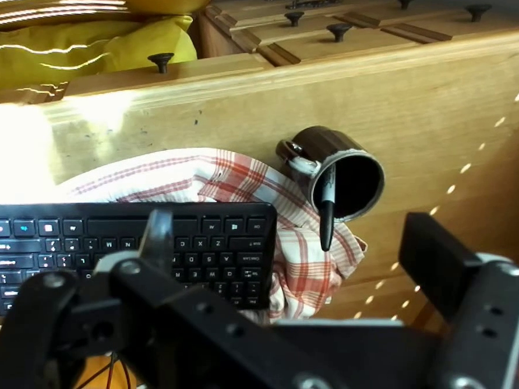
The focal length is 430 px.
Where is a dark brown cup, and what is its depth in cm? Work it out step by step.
Location: (321, 148)
Edges: (300, 131), (368, 210)
Size in pixels = √((368 - 300)² + (210 - 131)²) = 104 px
Actual size ≈ 10.4 cm
Depth = focal length · actual size / size in pixels = 430 · 10.4 / 104 = 43.0 cm
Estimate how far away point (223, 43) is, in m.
0.768
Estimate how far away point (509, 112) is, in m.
0.486
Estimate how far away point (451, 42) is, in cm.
44.8
